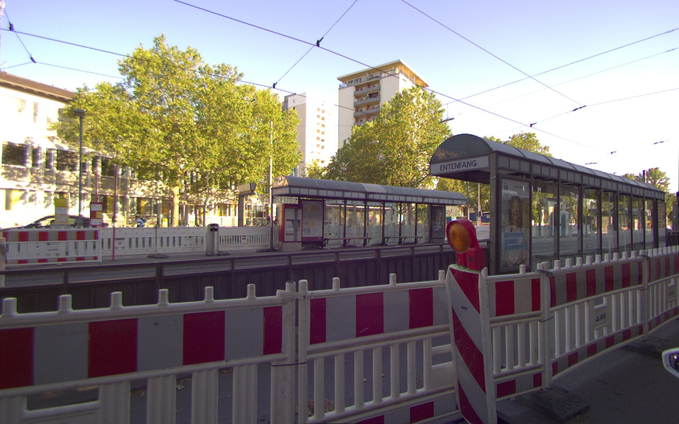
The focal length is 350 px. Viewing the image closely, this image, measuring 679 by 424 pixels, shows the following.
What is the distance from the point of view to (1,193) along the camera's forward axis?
95.3 ft

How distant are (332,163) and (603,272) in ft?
166

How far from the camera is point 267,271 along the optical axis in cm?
935

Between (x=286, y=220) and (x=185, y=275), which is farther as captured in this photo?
(x=286, y=220)

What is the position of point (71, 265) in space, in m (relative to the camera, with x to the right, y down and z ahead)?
(-2.33, 0.42, 3.01)

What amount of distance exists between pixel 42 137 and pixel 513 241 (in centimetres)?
3911

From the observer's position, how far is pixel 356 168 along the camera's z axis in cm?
5066

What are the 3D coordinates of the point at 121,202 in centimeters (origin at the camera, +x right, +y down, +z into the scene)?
(-2371, -121, 3747)

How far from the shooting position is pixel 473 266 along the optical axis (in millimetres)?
6468

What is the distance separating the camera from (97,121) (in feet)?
83.4

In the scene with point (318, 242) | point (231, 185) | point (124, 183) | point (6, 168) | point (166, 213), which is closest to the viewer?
point (318, 242)

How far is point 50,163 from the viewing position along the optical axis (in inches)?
1242

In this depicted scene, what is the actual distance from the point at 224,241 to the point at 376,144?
42407mm

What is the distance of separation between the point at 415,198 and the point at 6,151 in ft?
119

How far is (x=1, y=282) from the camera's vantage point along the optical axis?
24.7 ft

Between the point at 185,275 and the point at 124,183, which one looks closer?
the point at 185,275

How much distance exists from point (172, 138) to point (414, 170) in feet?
97.7

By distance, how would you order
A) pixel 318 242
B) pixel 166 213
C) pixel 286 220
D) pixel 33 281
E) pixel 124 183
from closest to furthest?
1. pixel 33 281
2. pixel 286 220
3. pixel 318 242
4. pixel 124 183
5. pixel 166 213

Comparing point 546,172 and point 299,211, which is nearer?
point 546,172

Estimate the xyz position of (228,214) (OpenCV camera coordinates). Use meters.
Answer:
(-16.38, -0.02, 50.37)

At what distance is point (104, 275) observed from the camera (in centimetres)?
875

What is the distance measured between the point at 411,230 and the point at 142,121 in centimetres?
2216

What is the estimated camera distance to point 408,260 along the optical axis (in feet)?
17.8
